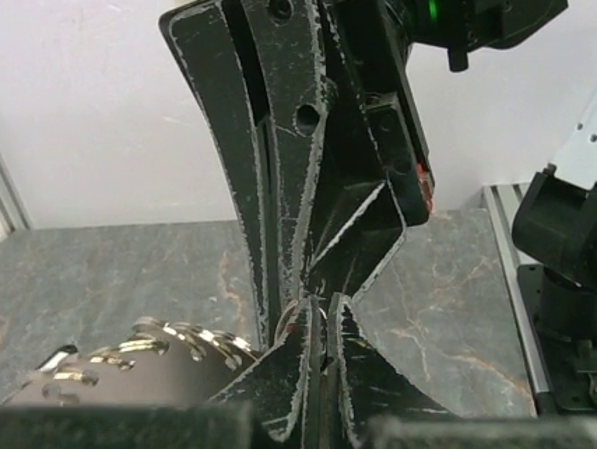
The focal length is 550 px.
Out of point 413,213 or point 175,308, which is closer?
point 413,213

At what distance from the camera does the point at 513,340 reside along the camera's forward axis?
48.8cm

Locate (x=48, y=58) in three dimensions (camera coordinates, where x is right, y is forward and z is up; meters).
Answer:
(-0.336, 0.762, 0.224)

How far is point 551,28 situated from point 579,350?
39.9 cm

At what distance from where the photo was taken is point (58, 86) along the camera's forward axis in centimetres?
78.1

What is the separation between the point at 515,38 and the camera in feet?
0.872

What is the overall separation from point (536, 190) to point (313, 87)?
322 millimetres

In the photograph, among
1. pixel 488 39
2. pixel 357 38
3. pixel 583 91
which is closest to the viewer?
pixel 357 38

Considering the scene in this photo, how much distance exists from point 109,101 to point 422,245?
18.54 inches

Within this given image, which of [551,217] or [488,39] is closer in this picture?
[488,39]

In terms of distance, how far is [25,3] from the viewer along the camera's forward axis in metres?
0.731

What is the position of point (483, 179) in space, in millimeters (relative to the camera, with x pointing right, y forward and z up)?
(257, 751, 62)

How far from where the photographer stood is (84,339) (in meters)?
0.589

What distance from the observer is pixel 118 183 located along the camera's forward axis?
0.841 meters

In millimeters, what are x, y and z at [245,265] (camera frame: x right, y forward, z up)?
(-64, 672, -50)

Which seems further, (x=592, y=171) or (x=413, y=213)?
(x=592, y=171)

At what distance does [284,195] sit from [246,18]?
0.057m

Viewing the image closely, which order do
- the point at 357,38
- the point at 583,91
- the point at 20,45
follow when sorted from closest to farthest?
1. the point at 357,38
2. the point at 583,91
3. the point at 20,45

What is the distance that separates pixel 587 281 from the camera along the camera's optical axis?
0.405 meters

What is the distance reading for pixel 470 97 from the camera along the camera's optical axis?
2.288ft

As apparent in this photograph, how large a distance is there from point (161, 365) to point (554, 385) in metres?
0.374

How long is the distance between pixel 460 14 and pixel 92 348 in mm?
486

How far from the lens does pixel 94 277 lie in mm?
699
